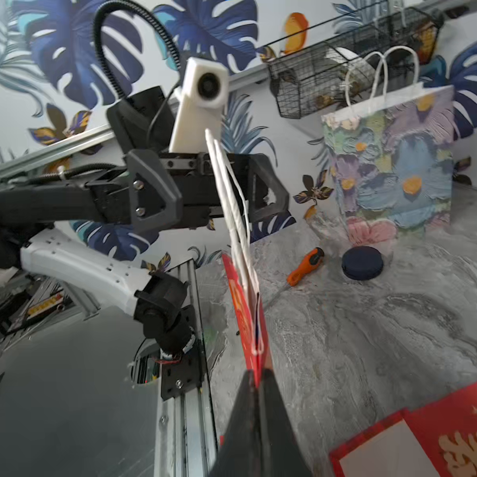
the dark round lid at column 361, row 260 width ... 7.9 centimeters
